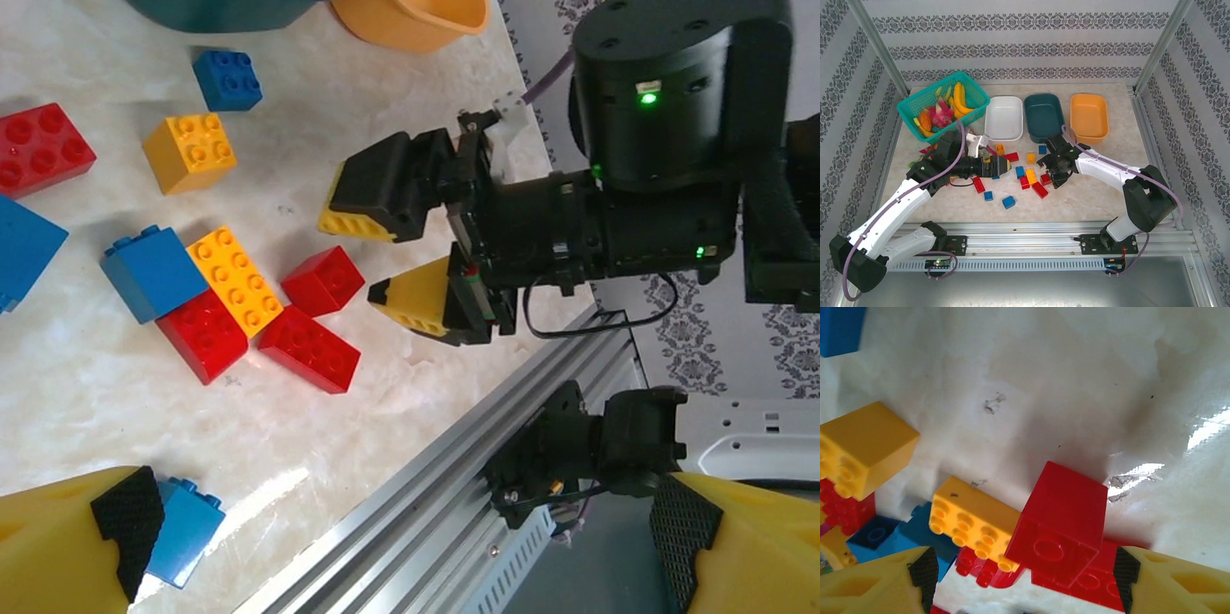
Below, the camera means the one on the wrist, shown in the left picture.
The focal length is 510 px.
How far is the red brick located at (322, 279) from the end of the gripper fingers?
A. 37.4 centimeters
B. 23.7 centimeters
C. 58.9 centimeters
B
